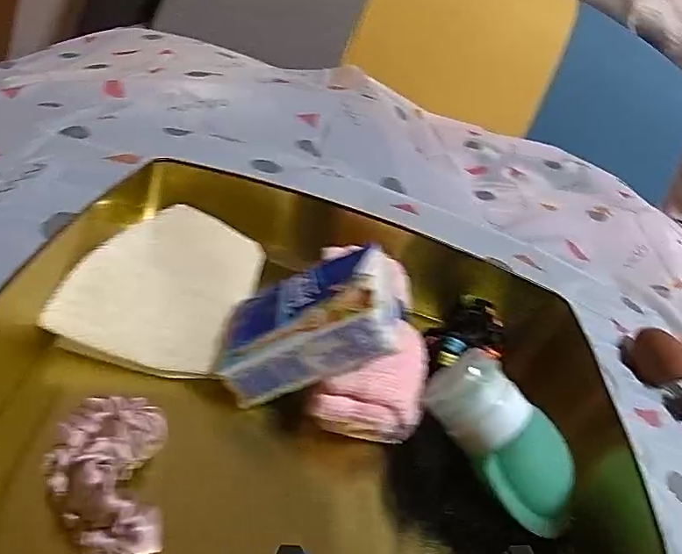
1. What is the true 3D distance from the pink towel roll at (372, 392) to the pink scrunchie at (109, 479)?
I get 10.9 centimeters.
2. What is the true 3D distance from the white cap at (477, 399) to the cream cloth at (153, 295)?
I get 15.9 centimeters.
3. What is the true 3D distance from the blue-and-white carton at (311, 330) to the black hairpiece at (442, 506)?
I get 9.9 centimeters.
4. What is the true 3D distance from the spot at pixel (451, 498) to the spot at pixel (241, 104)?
I get 50.0 centimeters.
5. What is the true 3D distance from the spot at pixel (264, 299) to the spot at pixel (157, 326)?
I get 5.2 centimeters.
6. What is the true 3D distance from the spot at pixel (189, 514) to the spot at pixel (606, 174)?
I get 91.6 centimeters.
